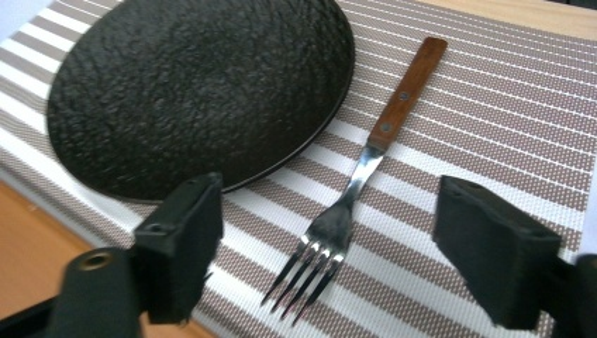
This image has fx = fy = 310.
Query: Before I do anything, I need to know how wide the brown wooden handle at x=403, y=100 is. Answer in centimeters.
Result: approximately 1.5 cm
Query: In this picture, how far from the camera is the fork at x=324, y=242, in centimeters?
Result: approximately 16.2 cm
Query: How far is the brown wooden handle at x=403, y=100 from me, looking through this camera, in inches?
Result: approximately 7.3 in
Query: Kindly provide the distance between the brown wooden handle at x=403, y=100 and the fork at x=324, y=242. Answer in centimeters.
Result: approximately 9.8 cm
